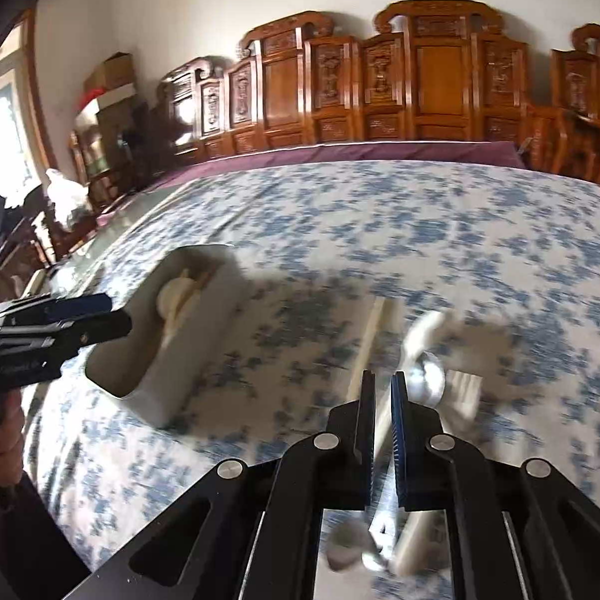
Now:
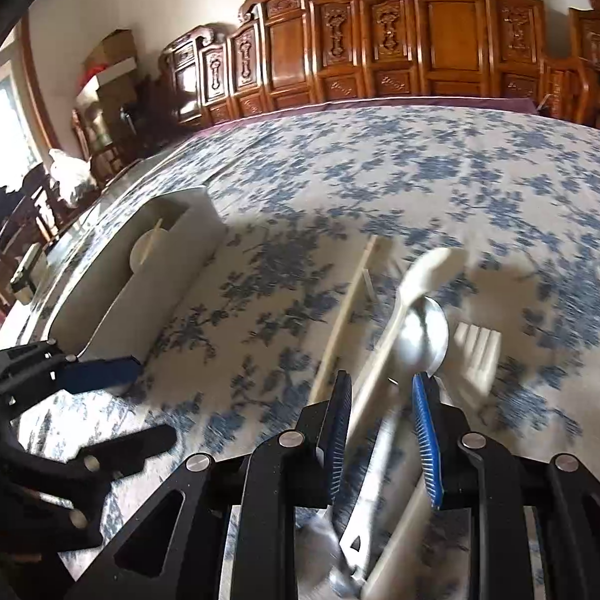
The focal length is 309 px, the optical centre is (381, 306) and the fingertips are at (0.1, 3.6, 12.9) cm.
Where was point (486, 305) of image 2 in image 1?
[469, 354]
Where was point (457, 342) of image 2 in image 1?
[447, 383]
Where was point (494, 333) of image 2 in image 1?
[476, 377]
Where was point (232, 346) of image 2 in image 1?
[270, 387]
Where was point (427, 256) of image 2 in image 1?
[425, 318]
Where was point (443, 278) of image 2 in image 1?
[437, 336]
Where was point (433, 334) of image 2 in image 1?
[431, 379]
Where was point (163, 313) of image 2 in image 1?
[200, 358]
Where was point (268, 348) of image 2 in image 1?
[302, 389]
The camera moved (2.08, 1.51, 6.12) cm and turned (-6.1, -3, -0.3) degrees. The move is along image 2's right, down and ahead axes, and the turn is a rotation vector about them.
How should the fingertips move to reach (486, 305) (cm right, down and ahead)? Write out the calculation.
Same point in image 1: (469, 354)
Lens distortion: too large to triangulate
Depth by eye ~ 18.8 cm
Right of the camera ~ 6.6 cm
Down from the camera ~ -0.1 cm
From the fingertips = (right, down, depth) - fingertips = (6.6, -0.1, 18.8) - (0.1, 3.6, 12.9) = (6.5, -3.7, 5.9) cm
Between the fingers? no
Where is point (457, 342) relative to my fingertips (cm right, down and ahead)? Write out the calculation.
Same point in image 1: (447, 383)
Lens distortion: small
With the camera's turn undone = (447, 383) rotated by (6.1, 3, 0.3) degrees = (462, 350)
Shift in y = 350 - 342 = 8 px, too small to triangulate
Depth by eye ~ 15.5 cm
Right of the camera = (x - centre x) * depth / focal length = (457 - 381) * 15.5 / 309 = 3.8 cm
Down from the camera = (y - centre y) * depth / focal length = (342 - 306) * 15.5 / 309 = 1.8 cm
From the fingertips = (right, down, depth) - fingertips = (3.8, 1.8, 15.5) - (0.1, 3.6, 12.9) = (3.7, -1.8, 2.6) cm
Between the fingers? no
